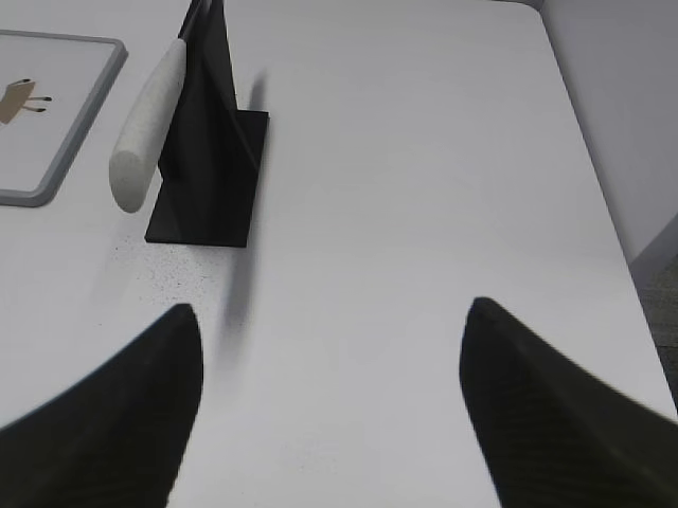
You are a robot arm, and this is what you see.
Query: Gripper tips nearest to the black stand near (210, 158) or the handle near (140, 143)? Use a full sentence.
Result: From the fingertips, the nearer of the black stand near (210, 158) and the handle near (140, 143) is the handle.
